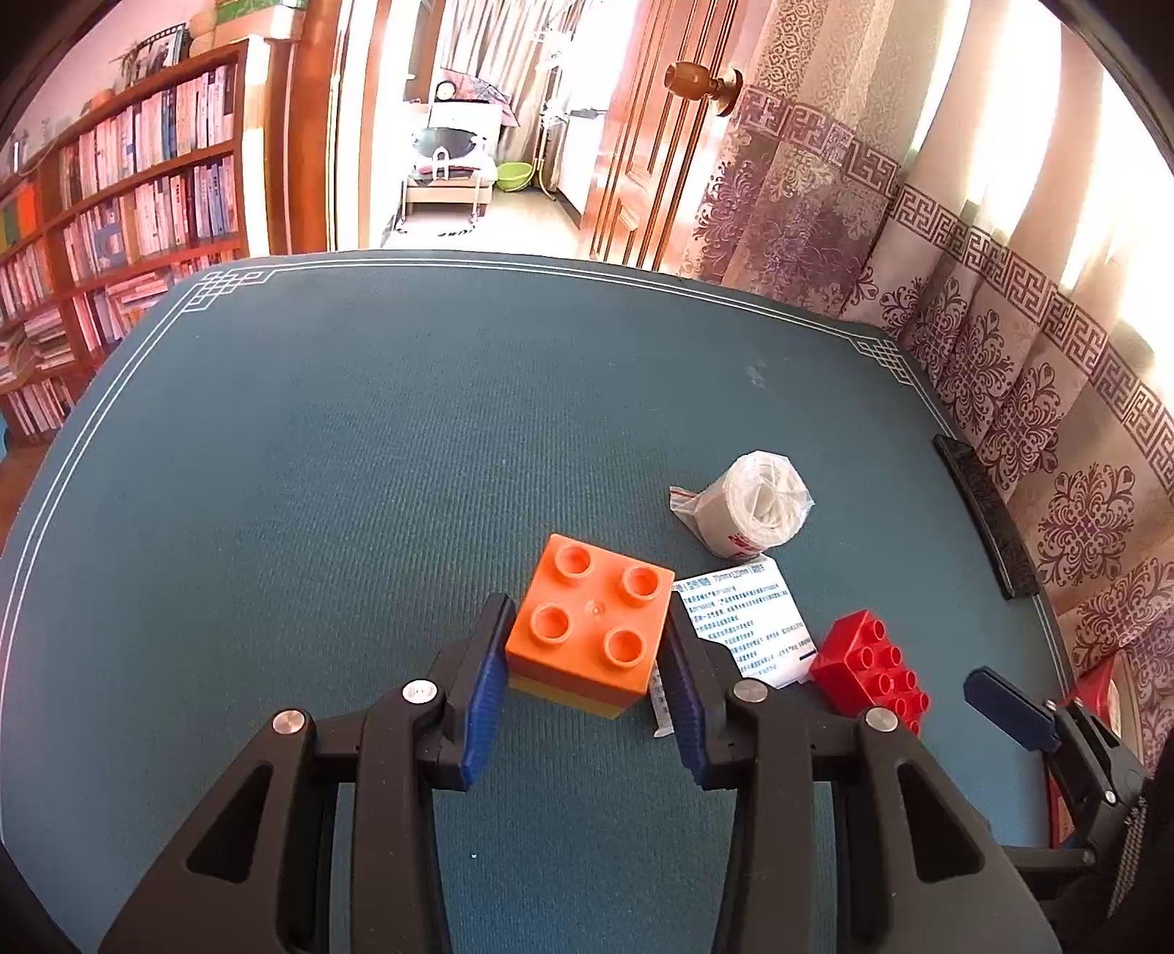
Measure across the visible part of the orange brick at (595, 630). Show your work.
True size: about 3.1 cm
Opposite edges: (520, 606), (658, 650)
Apparent size = sqrt((658 - 520)^2 + (650 - 606)^2) = 145 px
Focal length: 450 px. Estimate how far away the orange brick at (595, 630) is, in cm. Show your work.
Distance from the camera = focal length * true size / apparent size = 450 * 3.1 / 145 = 9.6 cm
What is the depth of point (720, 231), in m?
0.40
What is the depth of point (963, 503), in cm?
27.4
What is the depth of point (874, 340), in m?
0.41
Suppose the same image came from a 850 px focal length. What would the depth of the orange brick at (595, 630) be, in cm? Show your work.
Distance from the camera = focal length * true size / apparent size = 850 * 3.1 / 145 = 18.2 cm
